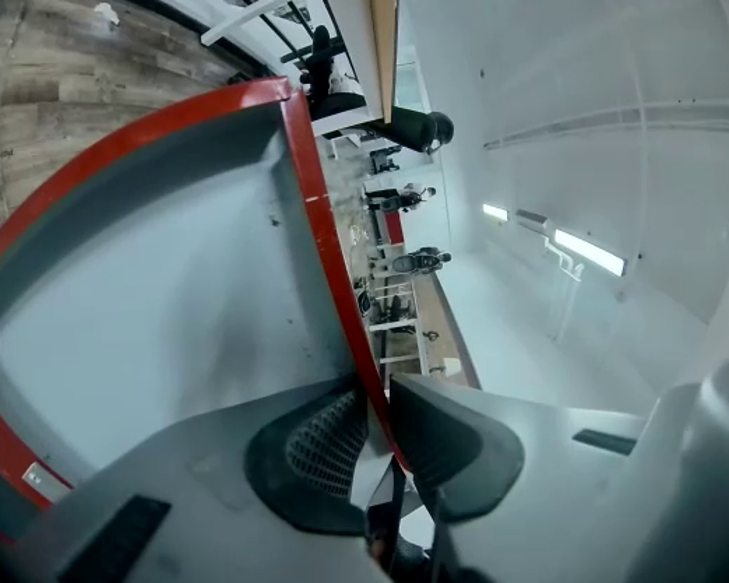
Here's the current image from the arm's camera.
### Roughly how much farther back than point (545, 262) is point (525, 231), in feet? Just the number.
1.4

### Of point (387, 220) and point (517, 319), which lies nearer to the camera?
point (517, 319)

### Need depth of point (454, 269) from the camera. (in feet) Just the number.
16.8

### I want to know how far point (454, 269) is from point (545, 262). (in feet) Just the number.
8.4

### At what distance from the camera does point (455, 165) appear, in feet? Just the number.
15.3

